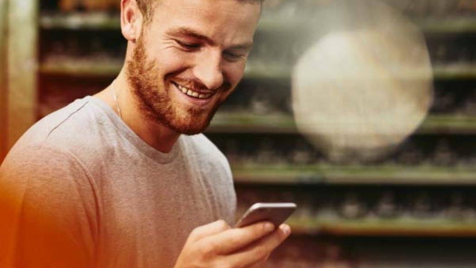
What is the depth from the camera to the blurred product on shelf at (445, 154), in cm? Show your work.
Edges: (444, 139), (444, 166)
True size across the line of sight ~ 17.2 cm
Apparent size = 166 - 139 = 27 px
Focal length ~ 620 px
Depth = focal length * true size / apparent size = 620 * 17.2 / 27 = 395.0 cm
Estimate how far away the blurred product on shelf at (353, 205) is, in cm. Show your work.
Edges: (339, 208), (368, 208)
True size across the line of sight ~ 18.6 cm
Apparent size = 368 - 339 = 29 px
Depth = focal length * true size / apparent size = 620 * 18.6 / 29 = 397.7 cm
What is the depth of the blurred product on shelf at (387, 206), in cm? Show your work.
Edges: (386, 190), (386, 218)
True size across the line of sight ~ 17.3 cm
Apparent size = 218 - 190 = 28 px
Depth = focal length * true size / apparent size = 620 * 17.3 / 28 = 383.1 cm
